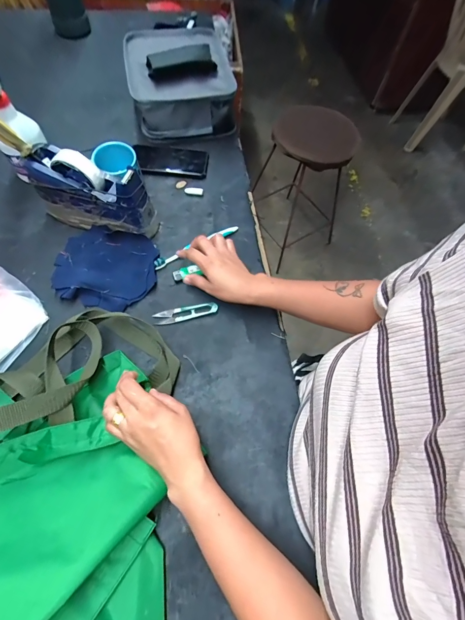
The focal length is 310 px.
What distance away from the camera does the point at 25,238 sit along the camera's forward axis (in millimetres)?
564

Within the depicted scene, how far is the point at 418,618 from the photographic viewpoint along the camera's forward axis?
0.552ft

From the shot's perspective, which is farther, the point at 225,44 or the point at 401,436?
the point at 225,44

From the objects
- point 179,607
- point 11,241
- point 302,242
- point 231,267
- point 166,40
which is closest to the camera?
point 179,607

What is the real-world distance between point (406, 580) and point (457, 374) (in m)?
0.124

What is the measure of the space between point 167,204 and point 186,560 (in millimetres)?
562

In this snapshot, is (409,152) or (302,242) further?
(409,152)

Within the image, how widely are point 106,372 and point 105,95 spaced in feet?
2.340

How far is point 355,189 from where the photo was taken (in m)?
1.775

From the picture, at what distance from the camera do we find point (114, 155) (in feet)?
1.876

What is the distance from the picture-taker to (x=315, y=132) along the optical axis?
121.3 cm

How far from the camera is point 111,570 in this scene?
1.074ft

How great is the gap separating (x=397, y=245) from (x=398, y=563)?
1.754 metres

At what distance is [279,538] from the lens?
14.50 inches

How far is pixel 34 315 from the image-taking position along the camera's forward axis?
0.480 metres

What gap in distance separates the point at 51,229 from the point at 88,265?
12.5 centimetres

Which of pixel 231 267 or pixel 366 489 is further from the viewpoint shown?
pixel 231 267

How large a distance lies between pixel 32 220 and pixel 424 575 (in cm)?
70.4

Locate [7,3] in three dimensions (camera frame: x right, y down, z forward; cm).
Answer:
(-95.9, -130.6, 131.9)

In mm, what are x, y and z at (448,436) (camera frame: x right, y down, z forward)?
(126, 74, 180)

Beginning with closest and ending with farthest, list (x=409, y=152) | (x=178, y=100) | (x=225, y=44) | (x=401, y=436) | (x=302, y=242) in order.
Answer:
(x=401, y=436)
(x=178, y=100)
(x=225, y=44)
(x=302, y=242)
(x=409, y=152)

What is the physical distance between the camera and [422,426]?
20.2 centimetres

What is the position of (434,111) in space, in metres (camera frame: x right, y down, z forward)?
(1.124, -1.104, 1.721)
